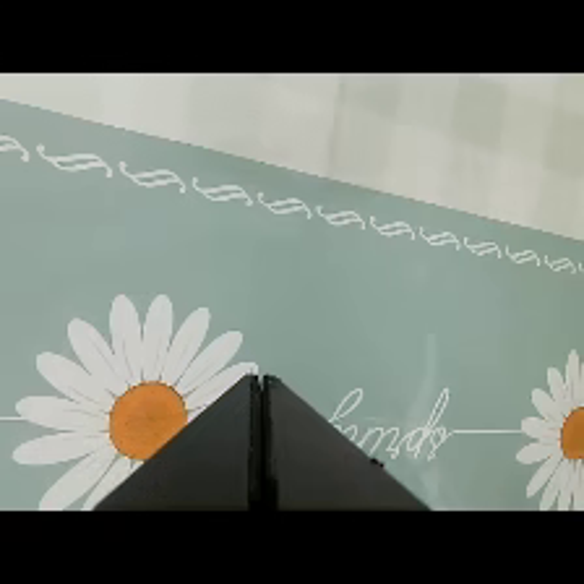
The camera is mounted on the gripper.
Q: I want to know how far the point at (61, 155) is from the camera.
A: Roughly 270mm from the viewpoint.
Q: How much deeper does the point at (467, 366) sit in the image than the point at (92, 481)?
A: Something like 100mm.
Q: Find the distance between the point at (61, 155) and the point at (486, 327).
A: Close to 268mm.
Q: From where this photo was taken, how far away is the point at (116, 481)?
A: Roughly 295mm.
